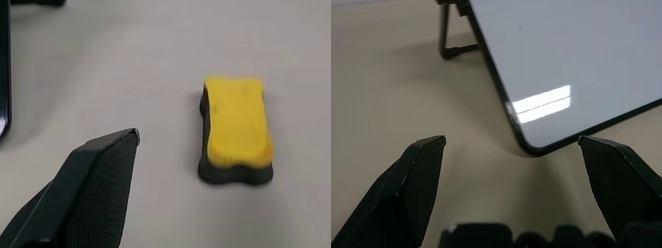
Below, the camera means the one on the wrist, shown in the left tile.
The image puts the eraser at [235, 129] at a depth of 19.4 cm.
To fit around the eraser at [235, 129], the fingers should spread 3.5 cm.
